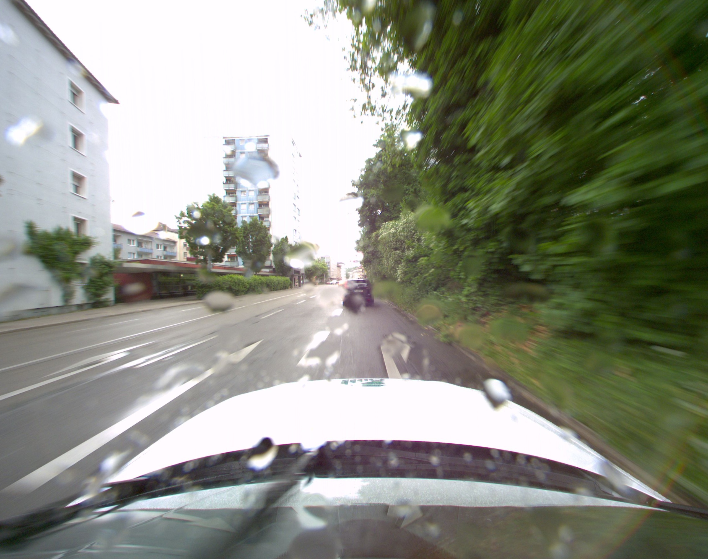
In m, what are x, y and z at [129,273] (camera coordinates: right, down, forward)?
(-19.79, -0.57, 24.09)

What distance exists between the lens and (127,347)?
6540mm

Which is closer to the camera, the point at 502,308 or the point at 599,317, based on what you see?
the point at 599,317

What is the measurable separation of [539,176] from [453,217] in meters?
2.90

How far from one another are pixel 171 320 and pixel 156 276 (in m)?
17.5

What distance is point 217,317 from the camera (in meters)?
11.5

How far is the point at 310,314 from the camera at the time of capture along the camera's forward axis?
11.8 m

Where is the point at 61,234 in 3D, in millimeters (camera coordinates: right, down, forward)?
(-16632, -2541, 15584)

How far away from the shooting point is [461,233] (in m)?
5.80

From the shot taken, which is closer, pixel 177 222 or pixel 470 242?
pixel 470 242

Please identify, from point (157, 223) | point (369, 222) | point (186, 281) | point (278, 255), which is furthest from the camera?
point (157, 223)

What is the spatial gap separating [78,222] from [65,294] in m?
4.79

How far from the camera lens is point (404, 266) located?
14050mm

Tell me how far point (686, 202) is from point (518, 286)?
3677mm

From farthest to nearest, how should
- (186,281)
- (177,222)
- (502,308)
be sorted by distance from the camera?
(186,281)
(177,222)
(502,308)

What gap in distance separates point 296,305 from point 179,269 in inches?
613

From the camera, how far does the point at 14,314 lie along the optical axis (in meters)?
13.1

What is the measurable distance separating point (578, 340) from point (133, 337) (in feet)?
32.8

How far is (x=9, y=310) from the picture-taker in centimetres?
1273

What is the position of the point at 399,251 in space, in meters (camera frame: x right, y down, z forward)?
(2.53, -1.51, 14.55)

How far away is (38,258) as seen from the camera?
46.8 ft

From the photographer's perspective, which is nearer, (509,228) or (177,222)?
(509,228)

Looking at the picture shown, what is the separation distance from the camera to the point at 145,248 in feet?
202
